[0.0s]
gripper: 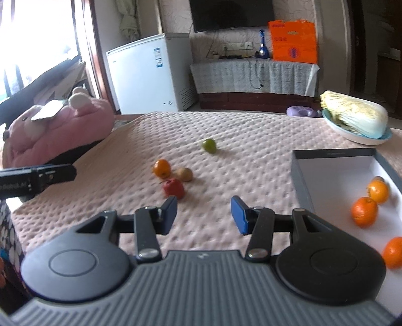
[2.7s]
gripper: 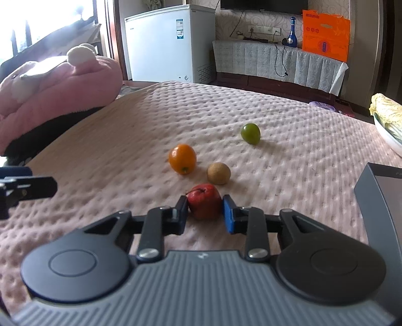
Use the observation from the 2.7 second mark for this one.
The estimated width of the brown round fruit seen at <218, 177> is 2.5 centimeters.
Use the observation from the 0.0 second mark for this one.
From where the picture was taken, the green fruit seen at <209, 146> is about 35.4 centimeters away.
